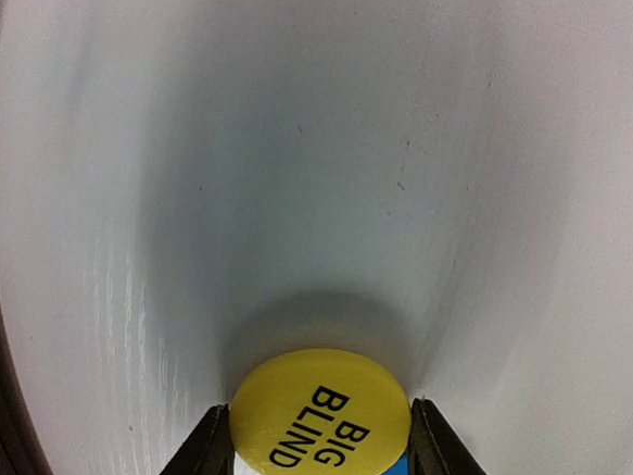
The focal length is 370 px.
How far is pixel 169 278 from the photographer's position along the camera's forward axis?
90mm

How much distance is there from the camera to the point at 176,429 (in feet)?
0.335

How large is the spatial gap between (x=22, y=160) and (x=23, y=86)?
0.068ft

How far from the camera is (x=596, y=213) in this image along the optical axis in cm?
8.8

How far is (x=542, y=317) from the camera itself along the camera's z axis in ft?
0.314

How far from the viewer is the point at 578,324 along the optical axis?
0.319 feet

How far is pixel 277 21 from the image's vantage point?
7.5 centimetres

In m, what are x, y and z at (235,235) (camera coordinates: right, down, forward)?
(-0.019, -0.001, 0.087)

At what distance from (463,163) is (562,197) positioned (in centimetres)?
3.3

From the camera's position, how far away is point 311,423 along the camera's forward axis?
8.6 cm

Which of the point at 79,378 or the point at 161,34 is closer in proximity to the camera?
the point at 161,34

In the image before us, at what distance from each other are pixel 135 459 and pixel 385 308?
103mm

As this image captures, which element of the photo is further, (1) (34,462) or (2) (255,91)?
(1) (34,462)

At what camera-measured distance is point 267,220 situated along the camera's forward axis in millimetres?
87

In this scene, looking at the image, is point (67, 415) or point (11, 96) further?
point (67, 415)

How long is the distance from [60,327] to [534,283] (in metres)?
0.140

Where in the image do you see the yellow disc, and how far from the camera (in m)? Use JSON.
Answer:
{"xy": [319, 417], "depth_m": 0.086}

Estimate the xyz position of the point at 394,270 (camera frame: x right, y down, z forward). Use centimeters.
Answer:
(1.9, 0.8, 9.0)
